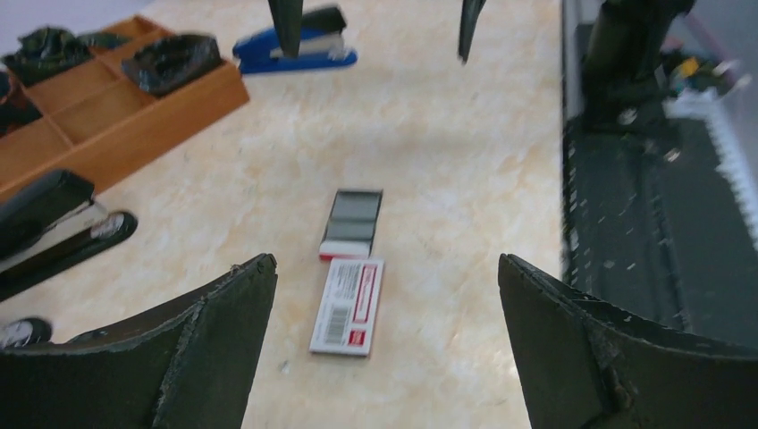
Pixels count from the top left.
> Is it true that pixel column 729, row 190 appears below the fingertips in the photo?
no
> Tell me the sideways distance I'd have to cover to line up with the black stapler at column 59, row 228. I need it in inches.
left 10.3 in
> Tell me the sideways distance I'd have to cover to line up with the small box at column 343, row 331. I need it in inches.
left 1.0 in
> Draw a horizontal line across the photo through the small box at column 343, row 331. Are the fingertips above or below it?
above
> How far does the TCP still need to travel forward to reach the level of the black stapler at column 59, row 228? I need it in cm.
roughly 10.6 cm
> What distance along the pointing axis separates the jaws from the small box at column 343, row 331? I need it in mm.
roughly 20 mm
